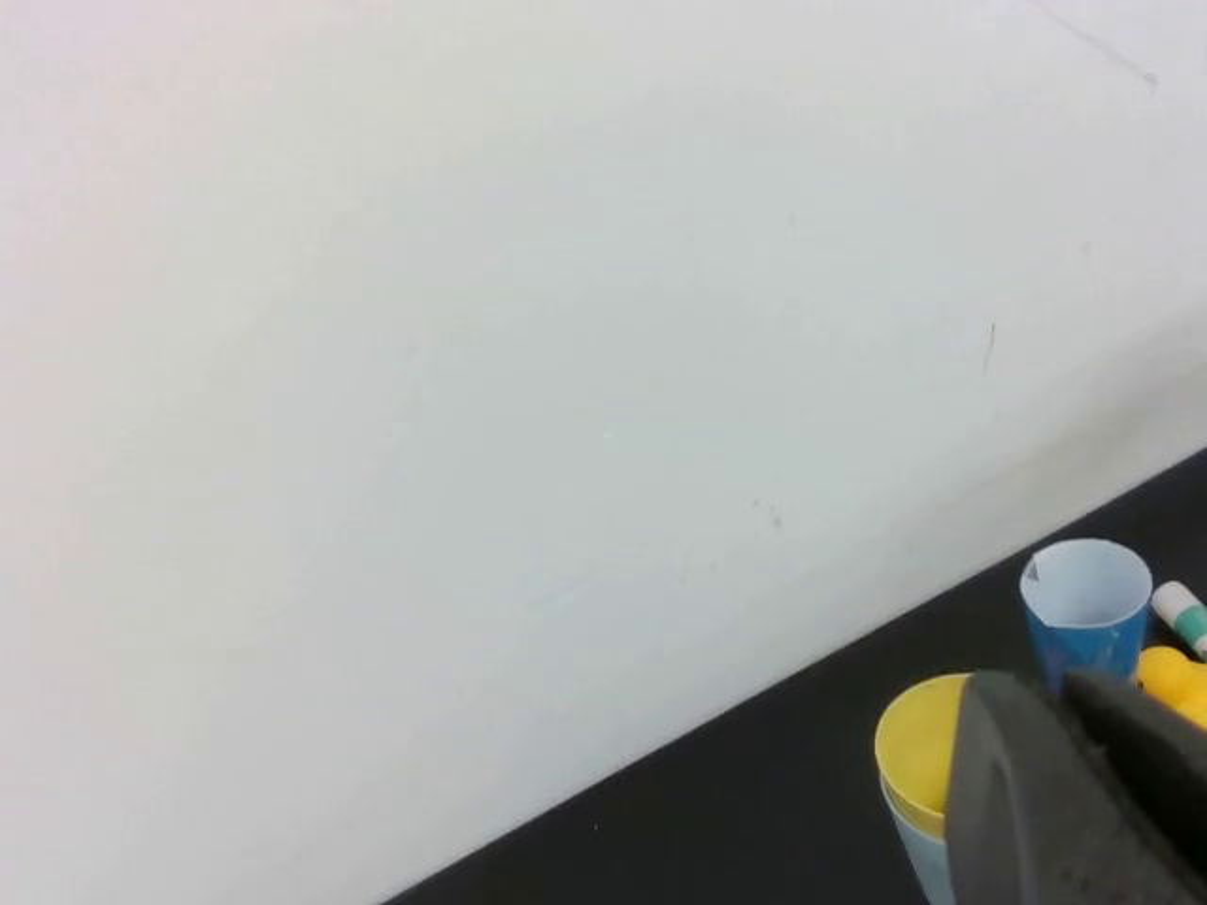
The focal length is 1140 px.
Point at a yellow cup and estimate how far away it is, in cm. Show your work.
Pixel: (915, 730)
Opposite edges: (904, 816), (925, 682)
Size in the image = √((925 - 904)² + (816 - 682)²) = 136 px
Actual size ≈ 6.0 cm
Distance from the camera = focal length · actual size / size in the image = 1140 · 6.0 / 136 = 50.3 cm
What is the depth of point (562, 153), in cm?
49.9
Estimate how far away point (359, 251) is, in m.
0.480
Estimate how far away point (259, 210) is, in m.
0.456
